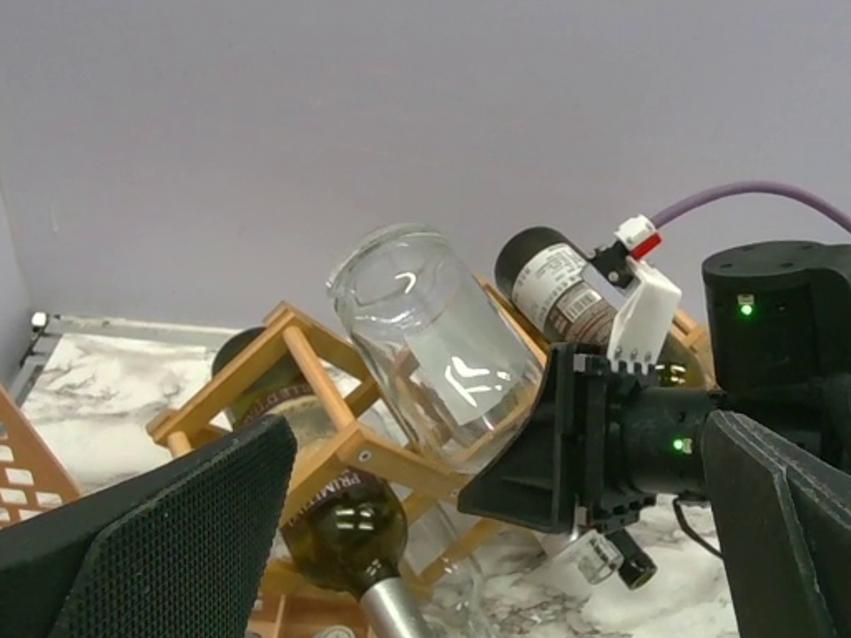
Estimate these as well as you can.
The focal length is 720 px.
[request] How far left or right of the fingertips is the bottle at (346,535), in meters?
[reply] About 0.103 meters to the left, I think.
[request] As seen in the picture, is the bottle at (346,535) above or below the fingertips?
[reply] The bottle at (346,535) appears below the fingertips in the picture.
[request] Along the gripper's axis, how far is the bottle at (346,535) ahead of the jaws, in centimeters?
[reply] About 10.6 centimeters.
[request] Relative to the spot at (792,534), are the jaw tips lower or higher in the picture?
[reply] The jaw tips are higher in the picture.
